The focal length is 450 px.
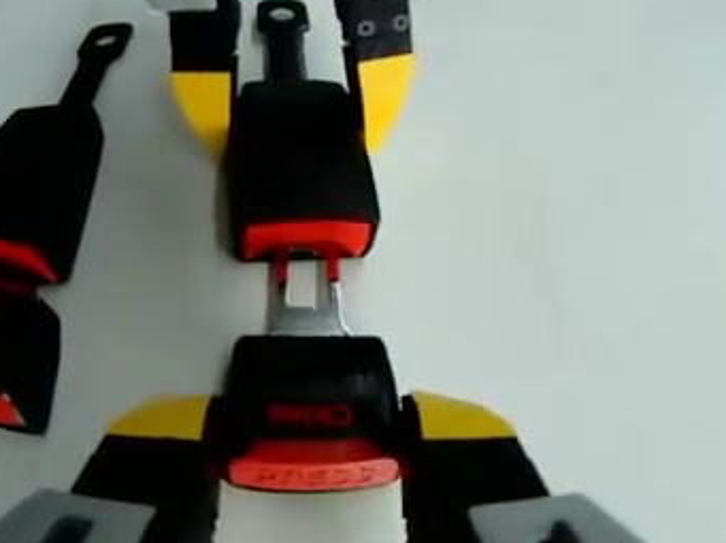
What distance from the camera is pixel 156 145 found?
178mm

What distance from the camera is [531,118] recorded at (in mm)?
227

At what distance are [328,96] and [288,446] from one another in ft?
0.43

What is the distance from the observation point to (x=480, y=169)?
0.672ft

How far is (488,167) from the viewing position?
0.677 ft

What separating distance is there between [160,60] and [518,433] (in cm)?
24.0

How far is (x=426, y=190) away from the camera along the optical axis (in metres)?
0.19

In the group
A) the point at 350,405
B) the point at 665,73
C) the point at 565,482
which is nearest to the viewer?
the point at 350,405

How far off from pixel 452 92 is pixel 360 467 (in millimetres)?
188

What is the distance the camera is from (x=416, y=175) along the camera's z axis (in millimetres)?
196

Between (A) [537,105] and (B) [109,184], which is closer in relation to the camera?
(B) [109,184]

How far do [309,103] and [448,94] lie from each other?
90 millimetres

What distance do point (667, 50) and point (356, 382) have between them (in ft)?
1.36

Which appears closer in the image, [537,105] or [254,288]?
[254,288]

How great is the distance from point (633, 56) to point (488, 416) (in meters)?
0.33

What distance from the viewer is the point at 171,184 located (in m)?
0.17

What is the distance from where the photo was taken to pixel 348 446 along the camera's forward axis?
114 mm

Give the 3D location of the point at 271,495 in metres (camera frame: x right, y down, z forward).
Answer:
(-0.027, 0.075, 0.135)

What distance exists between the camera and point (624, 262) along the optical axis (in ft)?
0.66

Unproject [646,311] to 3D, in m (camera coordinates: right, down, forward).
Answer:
(0.140, 0.025, 0.191)

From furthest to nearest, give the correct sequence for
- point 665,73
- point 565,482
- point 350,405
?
point 665,73
point 565,482
point 350,405

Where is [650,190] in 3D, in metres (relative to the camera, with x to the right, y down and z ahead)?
(0.172, -0.039, 0.225)

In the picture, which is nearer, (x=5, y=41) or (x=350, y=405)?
(x=350, y=405)
